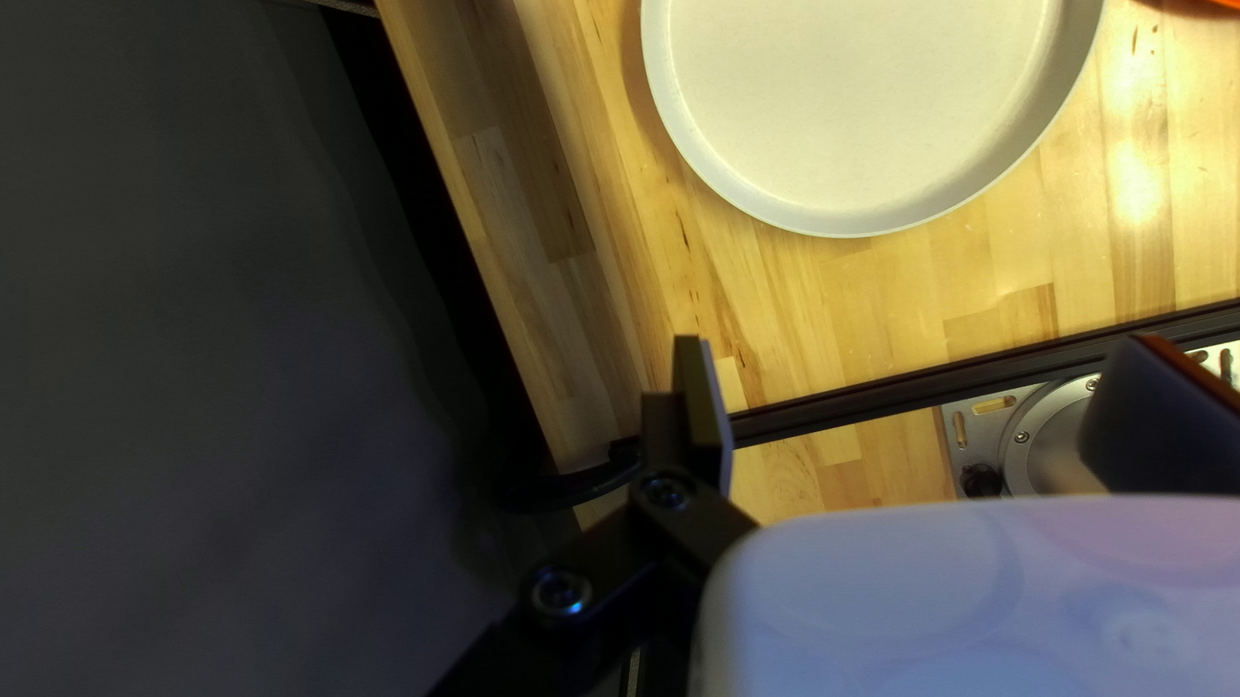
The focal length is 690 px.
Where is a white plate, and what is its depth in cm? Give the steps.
Location: (853, 97)
Opposite edges: (662, 119), (1053, 119)
Span in pixels = 1053 − 662 = 391 px
Real span ≈ 22.9 cm
Depth = focal length × real span ÷ span in pixels = 690 × 22.9 ÷ 391 = 40.4 cm
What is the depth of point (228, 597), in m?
0.35
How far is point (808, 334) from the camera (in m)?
0.47
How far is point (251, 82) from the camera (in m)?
0.46
